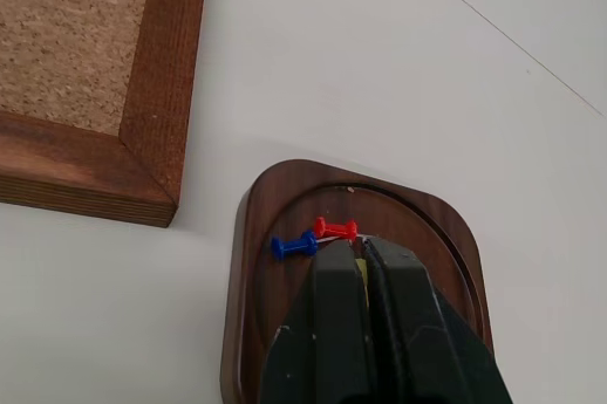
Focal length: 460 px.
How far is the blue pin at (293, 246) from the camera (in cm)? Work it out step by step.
True size: about 1.4 cm
Opposite edges: (271, 251), (316, 241)
Size in the image = sqrt((316 - 271)^2 + (251 - 241)^2) = 46 px
Depth = focal length * true size / size in the image = 460 * 1.4 / 46 = 14.0 cm
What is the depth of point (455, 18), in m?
0.260
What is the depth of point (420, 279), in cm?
7.5
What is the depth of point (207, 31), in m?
0.168
